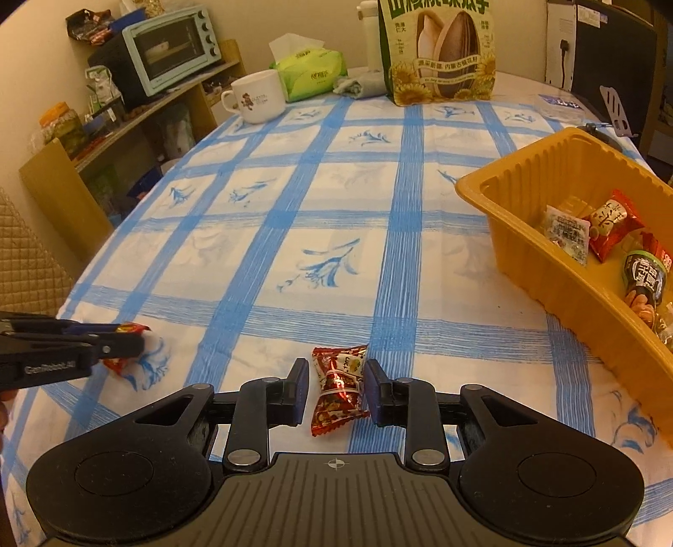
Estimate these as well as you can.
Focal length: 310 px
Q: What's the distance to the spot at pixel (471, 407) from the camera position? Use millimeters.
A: 74 millimeters.
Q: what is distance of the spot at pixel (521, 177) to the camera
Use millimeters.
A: 189 millimeters.
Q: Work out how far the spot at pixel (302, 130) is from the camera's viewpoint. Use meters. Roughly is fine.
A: 0.42 meters.
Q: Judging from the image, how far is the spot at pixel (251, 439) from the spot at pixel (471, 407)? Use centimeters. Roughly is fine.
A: 6 centimeters.
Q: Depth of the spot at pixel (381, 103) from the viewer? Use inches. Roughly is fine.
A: 18 inches.
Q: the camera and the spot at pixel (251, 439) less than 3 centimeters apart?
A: No.
